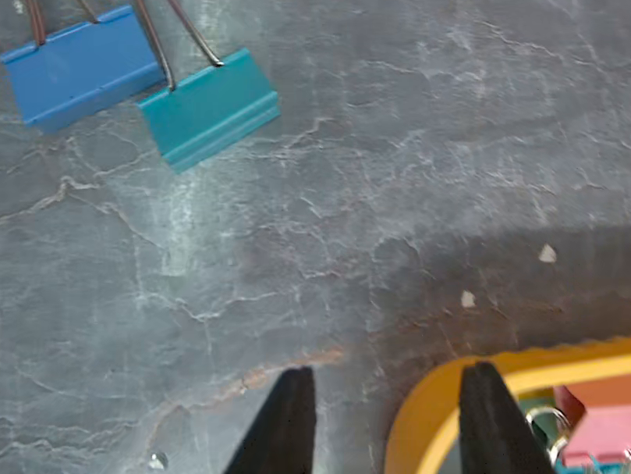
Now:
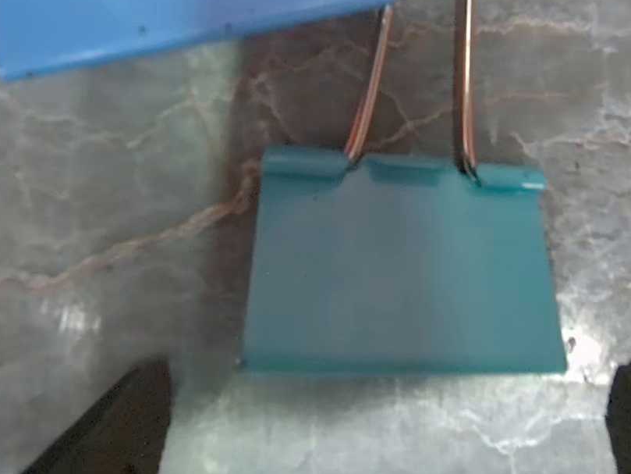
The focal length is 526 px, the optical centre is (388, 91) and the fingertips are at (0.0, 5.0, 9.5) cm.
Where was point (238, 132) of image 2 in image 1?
[58, 163]
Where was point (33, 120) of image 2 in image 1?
out of view
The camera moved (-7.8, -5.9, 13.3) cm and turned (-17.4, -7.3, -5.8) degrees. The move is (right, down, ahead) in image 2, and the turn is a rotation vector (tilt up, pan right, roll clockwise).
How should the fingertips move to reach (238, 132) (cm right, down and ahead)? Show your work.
In image 1: (58, 163)
Lens distortion: small
With the camera's turn undone = (58, 163) rotated by (17.4, 7.3, 5.8) degrees = (144, -26)
Shift in y = -26 - 132 = -158 px
Pixels from centre = -26 - 91 = -117 px
Depth = (focal length * move down - pixels from centre * move ahead) / shift = (526 * (-5.9) - (-117) * 13.3) / (-158) = (-3103.4 - (-1556.1)) / (-158) = -1547.3 / (-158) = 9.8 cm
Right of the camera = (x - centre x) * depth / focal length = (238 - 388) * 9.8 / 526 = -2.8 cm
Down from the camera = (y - centre y) * depth / focal length = (132 - 91) * 9.8 / 526 = 0.8 cm
From the fingertips = (right, down, depth) - fingertips = (-2.8, 0.8, 9.8) - (0.0, 5.0, 9.5) = (-2.8, -4.2, 0.3) cm
Would the fingertips close on that exact spot? no
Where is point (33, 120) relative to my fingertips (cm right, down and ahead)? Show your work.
In image 1: out of view, so can't triangulate
Depth by eye: about 8.8 cm
Right of the camera = (x - centre x) * depth / focal length = (33 - 388) * 8.8 / 526 = -5.9 cm
Down from the camera = (y - centre y) * depth / focal length = (120 - 91) * 8.8 / 526 = 0.5 cm
From the fingertips = (right, down, depth) - fingertips = (-5.9, 0.5, 8.8) - (0.0, 5.0, 9.5) = (-5.9, -4.5, -0.7) cm
Would the fingertips close on that exact spot? no
